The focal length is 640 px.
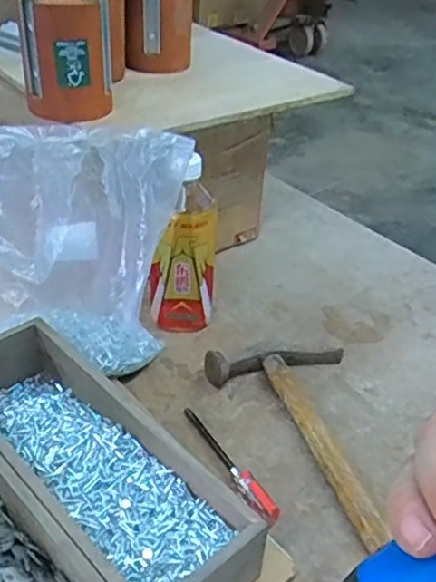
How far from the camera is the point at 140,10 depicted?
0.677 meters

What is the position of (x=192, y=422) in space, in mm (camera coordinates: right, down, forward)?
(-23, 118, 565)

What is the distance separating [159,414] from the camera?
1.851 feet

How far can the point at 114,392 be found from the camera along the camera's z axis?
48.9 centimetres

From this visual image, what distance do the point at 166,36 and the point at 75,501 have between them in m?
0.494

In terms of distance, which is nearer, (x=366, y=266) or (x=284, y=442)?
(x=284, y=442)

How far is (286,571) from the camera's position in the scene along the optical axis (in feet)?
1.443

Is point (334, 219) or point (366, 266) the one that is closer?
point (366, 266)

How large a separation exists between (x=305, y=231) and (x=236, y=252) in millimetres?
108

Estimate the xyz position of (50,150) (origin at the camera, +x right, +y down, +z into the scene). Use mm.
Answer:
(-139, -116, 531)

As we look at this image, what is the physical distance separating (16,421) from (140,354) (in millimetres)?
138

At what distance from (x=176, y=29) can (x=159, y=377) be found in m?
0.373

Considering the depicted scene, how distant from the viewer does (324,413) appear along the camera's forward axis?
0.580 meters

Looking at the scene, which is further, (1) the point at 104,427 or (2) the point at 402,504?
(1) the point at 104,427

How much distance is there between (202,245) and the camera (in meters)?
0.618

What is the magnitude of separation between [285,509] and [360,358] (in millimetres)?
208

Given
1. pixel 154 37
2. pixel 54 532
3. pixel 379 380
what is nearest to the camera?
pixel 54 532

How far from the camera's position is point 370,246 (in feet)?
2.702

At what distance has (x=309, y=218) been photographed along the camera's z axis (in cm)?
87.0

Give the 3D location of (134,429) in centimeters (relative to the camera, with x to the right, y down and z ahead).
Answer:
(-6.3, 10.5, 47.8)

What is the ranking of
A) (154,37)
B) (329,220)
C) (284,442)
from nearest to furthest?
(284,442), (154,37), (329,220)

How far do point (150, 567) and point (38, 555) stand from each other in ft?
0.243

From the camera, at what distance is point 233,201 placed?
762 mm
